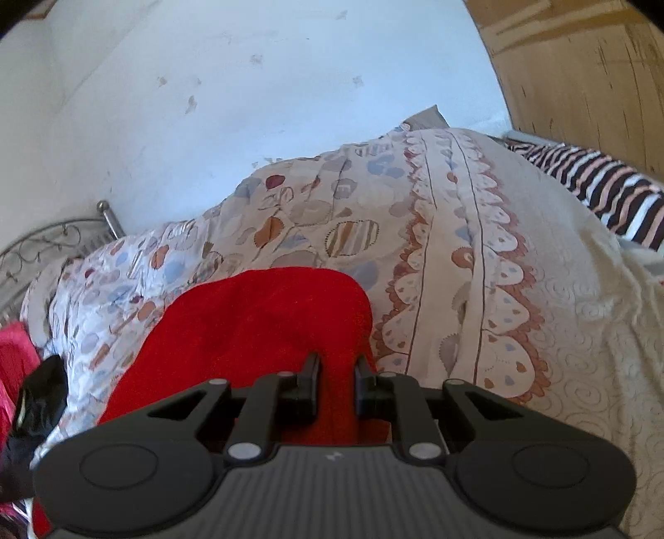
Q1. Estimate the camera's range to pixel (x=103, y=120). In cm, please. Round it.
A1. 126 centimetres

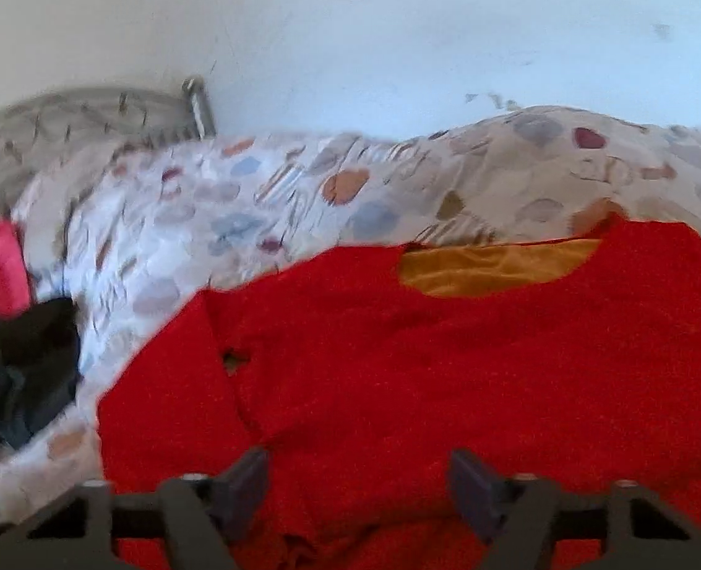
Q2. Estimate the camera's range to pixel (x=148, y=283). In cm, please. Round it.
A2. 50 centimetres

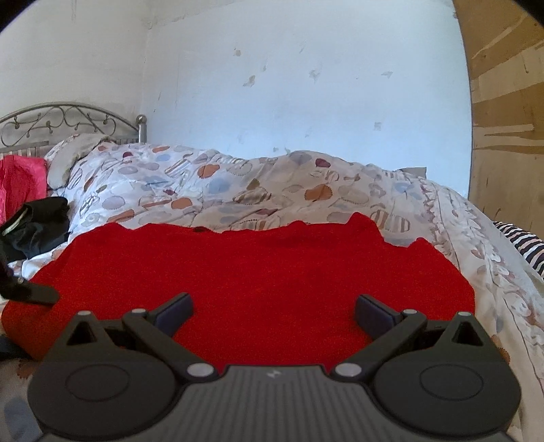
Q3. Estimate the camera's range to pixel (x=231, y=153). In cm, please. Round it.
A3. 155 centimetres

